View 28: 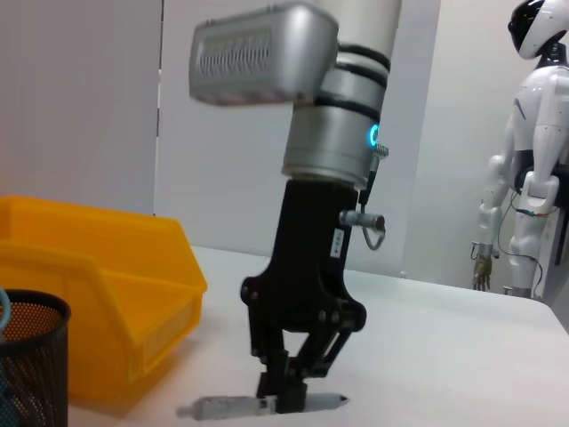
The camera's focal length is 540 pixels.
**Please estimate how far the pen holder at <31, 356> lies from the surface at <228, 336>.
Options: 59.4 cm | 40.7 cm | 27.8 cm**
27.8 cm

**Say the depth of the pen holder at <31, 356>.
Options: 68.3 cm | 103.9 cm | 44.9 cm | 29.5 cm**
29.5 cm

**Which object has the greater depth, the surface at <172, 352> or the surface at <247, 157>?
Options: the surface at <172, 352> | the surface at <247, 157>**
the surface at <247, 157>

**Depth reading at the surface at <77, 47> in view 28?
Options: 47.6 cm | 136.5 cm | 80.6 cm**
80.6 cm

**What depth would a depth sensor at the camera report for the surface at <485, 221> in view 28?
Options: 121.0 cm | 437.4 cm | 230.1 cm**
230.1 cm

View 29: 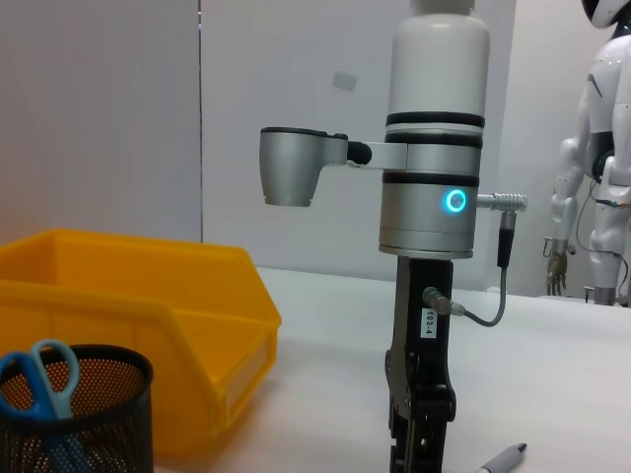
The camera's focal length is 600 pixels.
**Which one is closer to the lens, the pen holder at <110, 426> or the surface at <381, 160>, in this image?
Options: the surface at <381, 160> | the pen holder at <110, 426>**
the pen holder at <110, 426>

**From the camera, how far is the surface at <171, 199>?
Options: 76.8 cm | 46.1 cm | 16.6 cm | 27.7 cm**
76.8 cm

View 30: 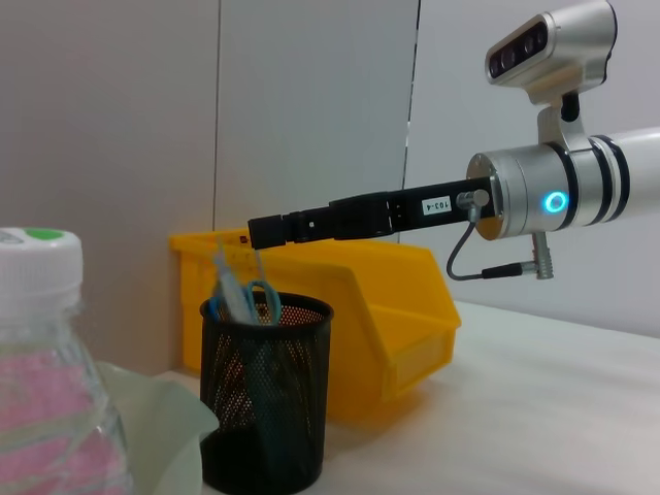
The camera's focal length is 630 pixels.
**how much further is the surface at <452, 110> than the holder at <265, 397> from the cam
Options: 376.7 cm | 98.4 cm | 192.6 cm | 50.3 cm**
50.3 cm

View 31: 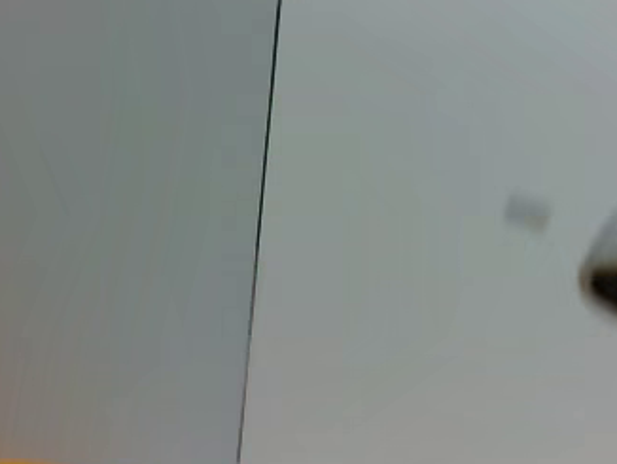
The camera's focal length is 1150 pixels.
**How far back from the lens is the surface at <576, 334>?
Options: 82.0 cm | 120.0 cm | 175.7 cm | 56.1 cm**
82.0 cm

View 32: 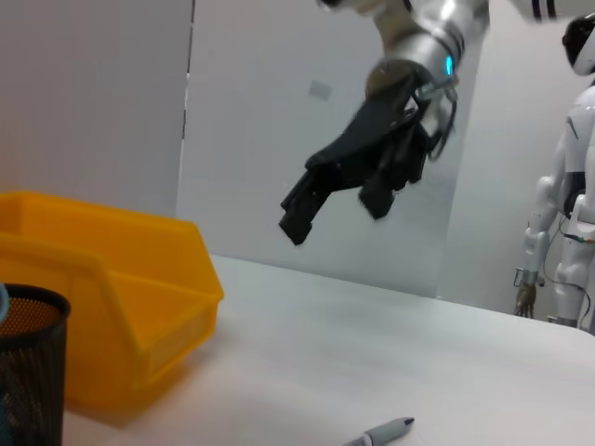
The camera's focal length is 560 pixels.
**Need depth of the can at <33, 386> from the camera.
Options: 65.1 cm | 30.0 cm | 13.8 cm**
30.0 cm

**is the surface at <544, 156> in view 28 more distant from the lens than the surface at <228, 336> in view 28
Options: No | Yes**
Yes

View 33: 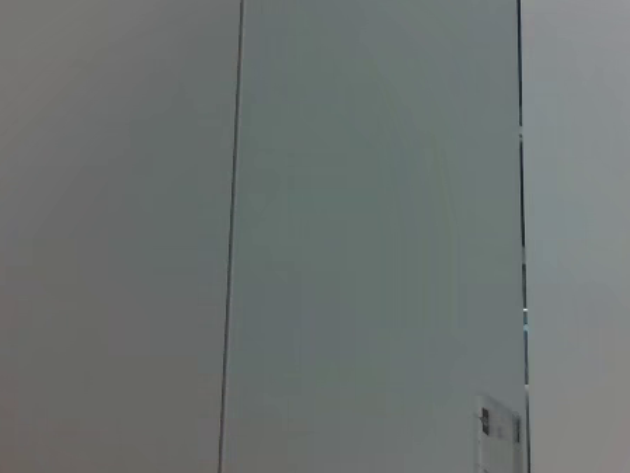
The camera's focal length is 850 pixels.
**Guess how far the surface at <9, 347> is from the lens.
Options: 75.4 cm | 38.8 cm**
38.8 cm

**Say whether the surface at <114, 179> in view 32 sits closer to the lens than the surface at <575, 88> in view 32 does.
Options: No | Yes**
Yes

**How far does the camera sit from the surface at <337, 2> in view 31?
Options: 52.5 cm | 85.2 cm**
85.2 cm

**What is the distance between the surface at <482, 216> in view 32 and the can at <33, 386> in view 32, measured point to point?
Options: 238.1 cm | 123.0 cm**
238.1 cm

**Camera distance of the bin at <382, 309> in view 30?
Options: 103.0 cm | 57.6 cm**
57.6 cm

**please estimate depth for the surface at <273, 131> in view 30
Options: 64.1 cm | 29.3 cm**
64.1 cm

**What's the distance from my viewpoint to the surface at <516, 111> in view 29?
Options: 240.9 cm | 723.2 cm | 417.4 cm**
240.9 cm

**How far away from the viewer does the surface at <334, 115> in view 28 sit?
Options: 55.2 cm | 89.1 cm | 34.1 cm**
34.1 cm

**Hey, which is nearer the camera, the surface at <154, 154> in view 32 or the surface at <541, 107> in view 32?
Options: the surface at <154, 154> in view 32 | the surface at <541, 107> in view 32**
the surface at <154, 154> in view 32

